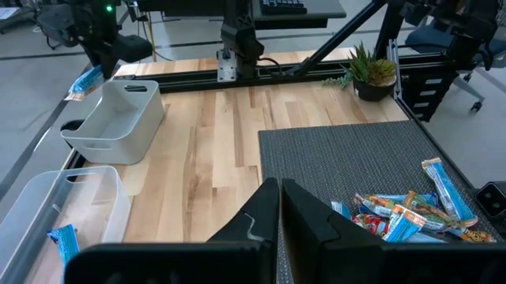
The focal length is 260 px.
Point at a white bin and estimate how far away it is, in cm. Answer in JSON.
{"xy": [116, 148], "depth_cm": 48.0}
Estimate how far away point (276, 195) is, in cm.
8.7
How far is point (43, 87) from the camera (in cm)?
228.1
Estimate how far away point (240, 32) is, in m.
0.60
